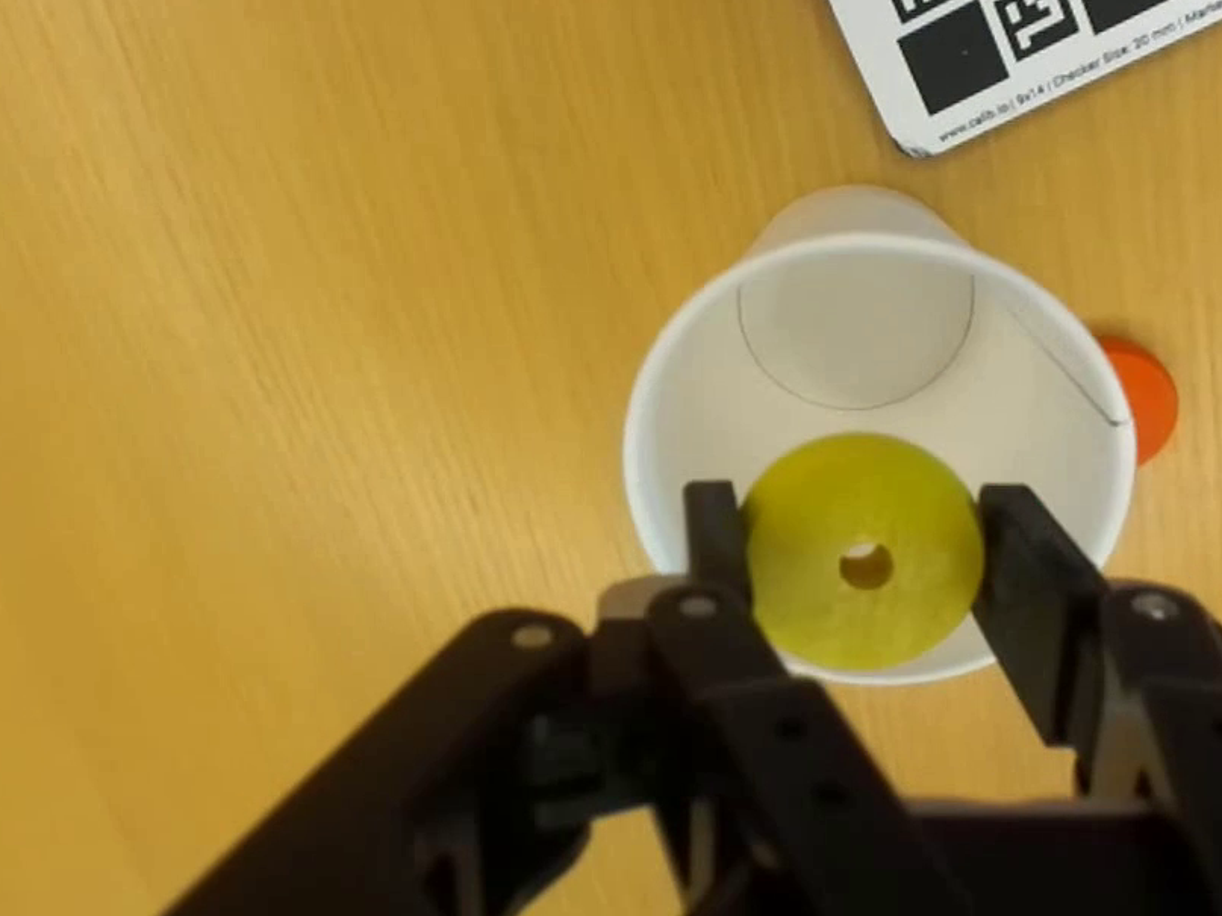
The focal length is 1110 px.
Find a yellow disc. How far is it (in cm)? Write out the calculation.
Location: (848, 494)
Endpoints: (856, 433), (873, 671)
Size in pixels = sqrt((873 - 856)^2 + (671 - 433)^2) = 239 px
Real size: about 3.5 cm
Distance from the camera = focal length * real size / size in pixels = 1110 * 3.5 / 239 = 16.3 cm
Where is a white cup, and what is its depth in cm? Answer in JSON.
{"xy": [853, 338], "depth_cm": 29.0}
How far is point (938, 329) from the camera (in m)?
0.286
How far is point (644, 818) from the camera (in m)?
0.378
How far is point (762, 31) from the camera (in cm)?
27.0
